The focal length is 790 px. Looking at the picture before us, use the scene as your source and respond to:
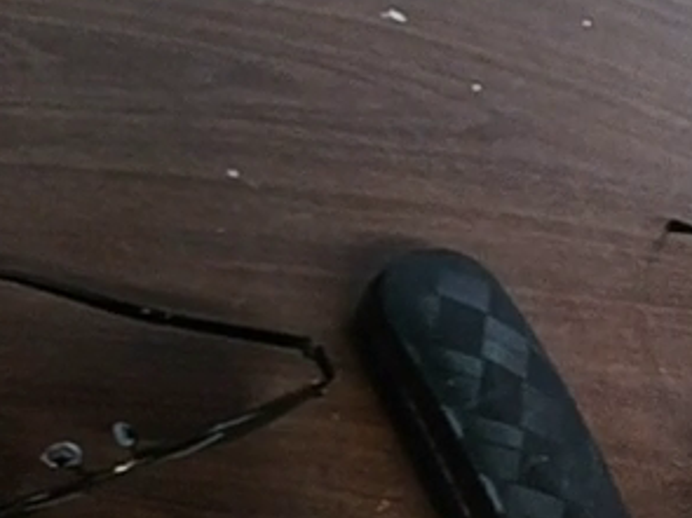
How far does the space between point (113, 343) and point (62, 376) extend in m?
0.022

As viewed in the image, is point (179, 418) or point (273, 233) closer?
point (179, 418)

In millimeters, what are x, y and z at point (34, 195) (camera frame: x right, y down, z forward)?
(-115, -25, 276)

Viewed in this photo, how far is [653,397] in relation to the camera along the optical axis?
33.4 cm

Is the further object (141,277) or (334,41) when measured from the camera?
(334,41)

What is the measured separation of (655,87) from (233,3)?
25.9cm

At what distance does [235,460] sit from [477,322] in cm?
9.6

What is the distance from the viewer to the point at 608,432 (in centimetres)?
31.6

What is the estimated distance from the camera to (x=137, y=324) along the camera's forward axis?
26.6 centimetres

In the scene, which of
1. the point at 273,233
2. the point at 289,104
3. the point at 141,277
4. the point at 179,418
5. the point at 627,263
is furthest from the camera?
the point at 627,263

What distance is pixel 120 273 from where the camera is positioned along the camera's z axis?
0.274 metres

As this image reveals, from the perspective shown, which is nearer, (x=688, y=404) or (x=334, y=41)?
(x=688, y=404)

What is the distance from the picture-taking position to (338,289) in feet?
0.992

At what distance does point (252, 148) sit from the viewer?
0.321 meters

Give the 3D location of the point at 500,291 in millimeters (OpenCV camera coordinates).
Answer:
(58, 12, 290)

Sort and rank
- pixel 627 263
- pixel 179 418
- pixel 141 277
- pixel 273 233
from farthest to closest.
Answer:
1. pixel 627 263
2. pixel 273 233
3. pixel 141 277
4. pixel 179 418

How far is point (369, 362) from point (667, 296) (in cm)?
17.1

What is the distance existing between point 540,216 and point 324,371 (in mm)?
163

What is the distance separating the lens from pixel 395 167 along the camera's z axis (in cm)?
34.2

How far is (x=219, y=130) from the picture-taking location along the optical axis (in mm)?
320

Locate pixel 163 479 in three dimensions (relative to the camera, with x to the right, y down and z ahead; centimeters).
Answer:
(-5.9, 7.1, 24.4)

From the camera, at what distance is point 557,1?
0.458 m

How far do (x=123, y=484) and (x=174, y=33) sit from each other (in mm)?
199
